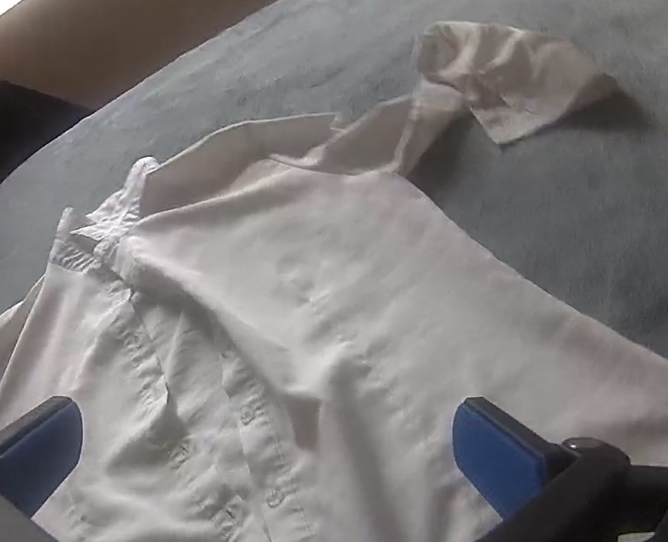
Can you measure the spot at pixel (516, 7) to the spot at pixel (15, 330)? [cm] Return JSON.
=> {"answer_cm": 57.5}
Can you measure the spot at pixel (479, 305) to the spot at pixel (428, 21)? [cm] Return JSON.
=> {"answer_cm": 38.4}
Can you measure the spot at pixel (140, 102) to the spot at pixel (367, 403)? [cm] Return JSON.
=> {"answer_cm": 64.3}
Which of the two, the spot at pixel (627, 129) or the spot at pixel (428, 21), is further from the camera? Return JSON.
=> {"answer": "spot at pixel (428, 21)"}
